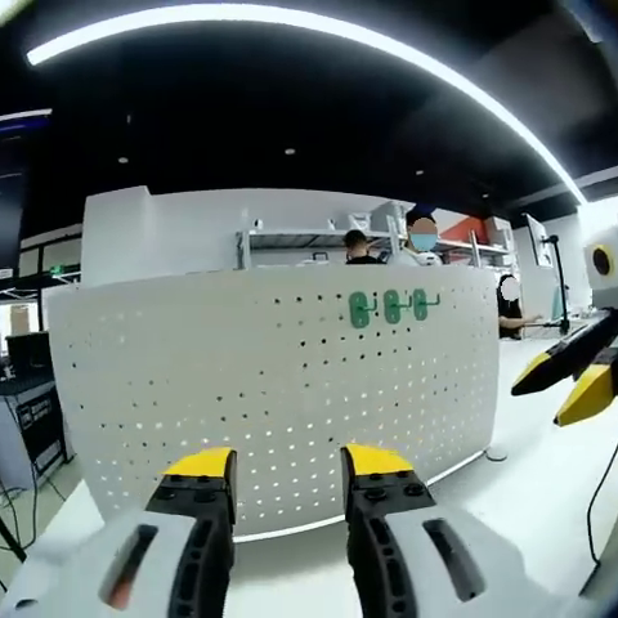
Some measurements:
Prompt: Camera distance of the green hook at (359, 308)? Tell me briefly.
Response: Close to 333 mm.

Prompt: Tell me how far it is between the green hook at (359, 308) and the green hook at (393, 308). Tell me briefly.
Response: About 52 mm apart.

